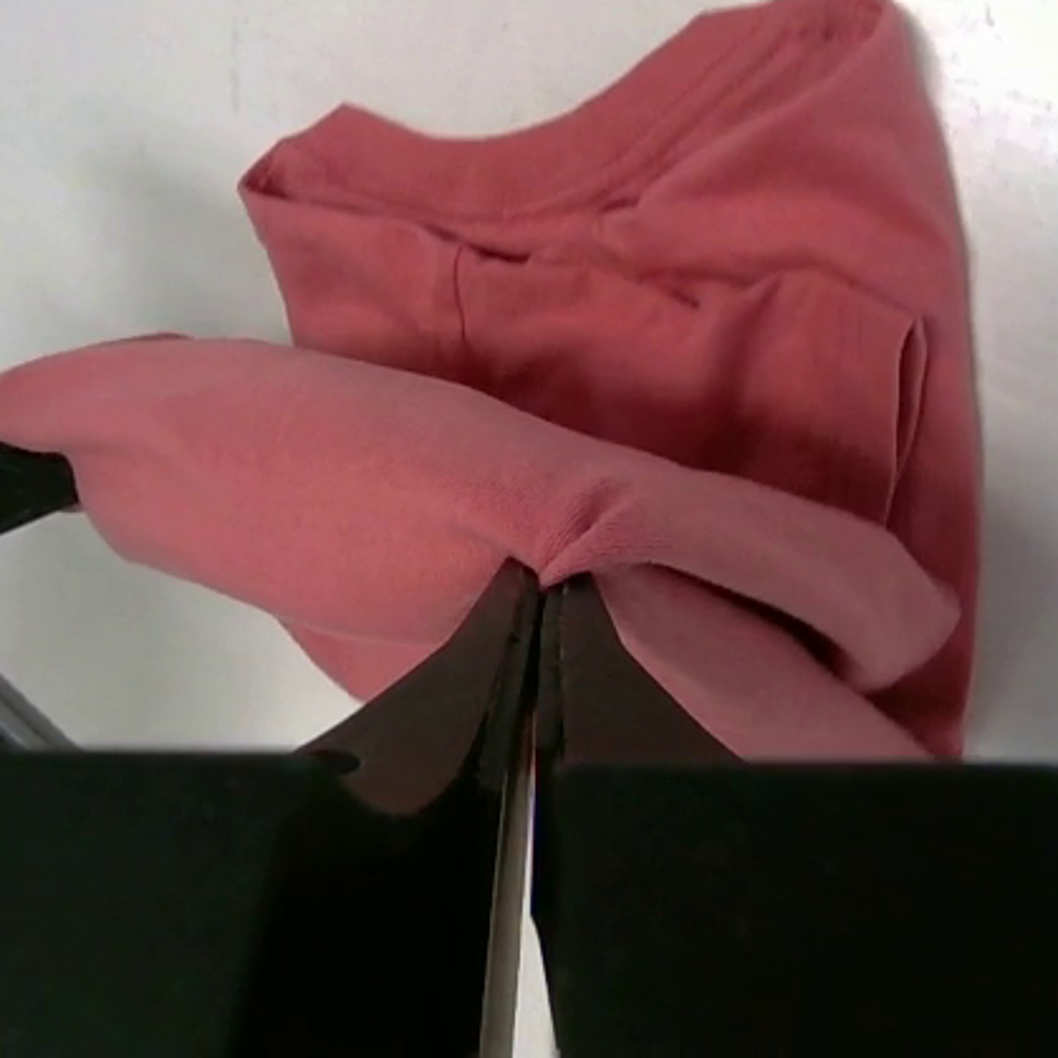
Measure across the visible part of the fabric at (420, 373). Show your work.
Actual span ≈ 25.7 cm
Opposite edges: (11, 373), (970, 373)
Span in pixels = 970 - 11 = 959 px
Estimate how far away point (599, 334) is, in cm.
30.5
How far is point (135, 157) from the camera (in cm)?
42.1
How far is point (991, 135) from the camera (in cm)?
24.5
